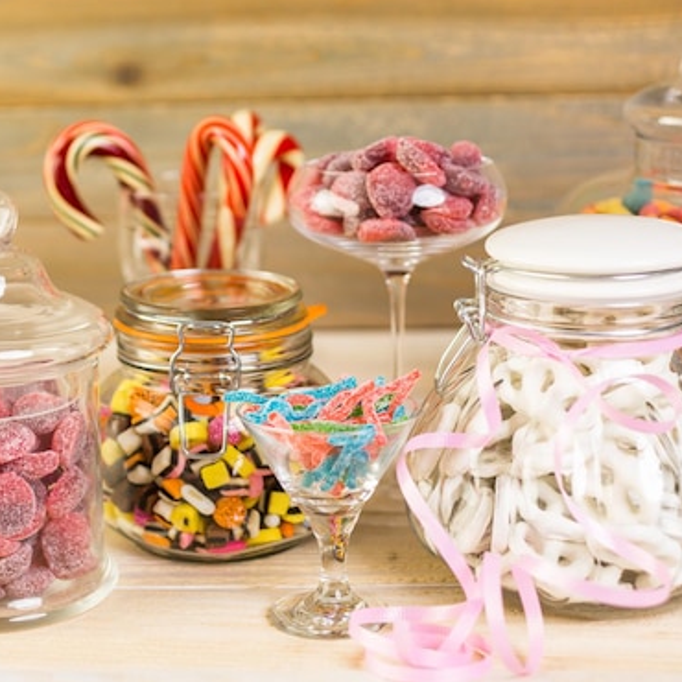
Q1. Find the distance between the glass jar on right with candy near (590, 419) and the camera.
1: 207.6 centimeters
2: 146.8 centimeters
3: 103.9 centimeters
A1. 3

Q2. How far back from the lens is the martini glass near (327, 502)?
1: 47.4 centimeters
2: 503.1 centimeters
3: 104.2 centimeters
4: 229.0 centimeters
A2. 3

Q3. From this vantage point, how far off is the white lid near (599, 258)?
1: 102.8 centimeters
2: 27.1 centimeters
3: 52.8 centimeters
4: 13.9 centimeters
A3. 1

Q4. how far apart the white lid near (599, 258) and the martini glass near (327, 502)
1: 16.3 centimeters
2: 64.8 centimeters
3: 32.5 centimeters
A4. 1

